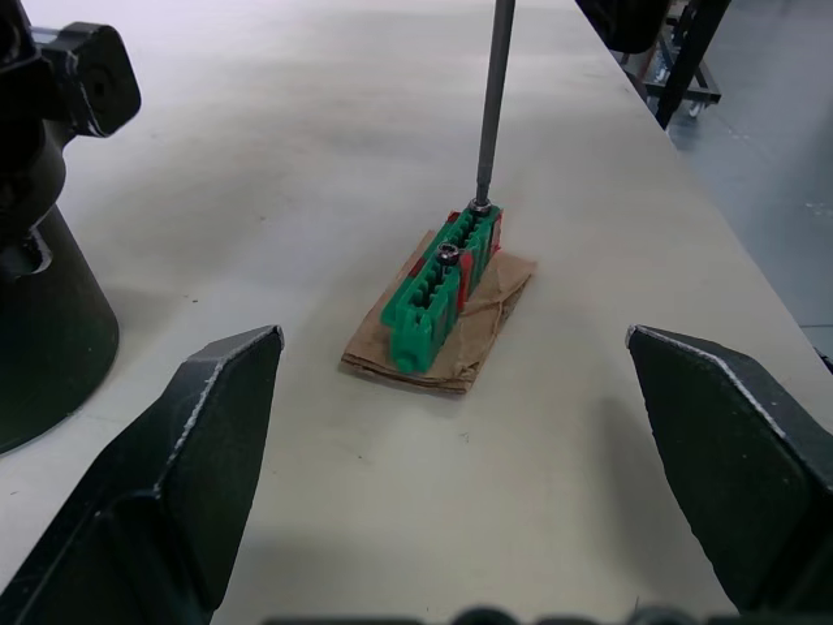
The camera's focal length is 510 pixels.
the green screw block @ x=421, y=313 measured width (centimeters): 1.3
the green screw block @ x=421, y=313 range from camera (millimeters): 97
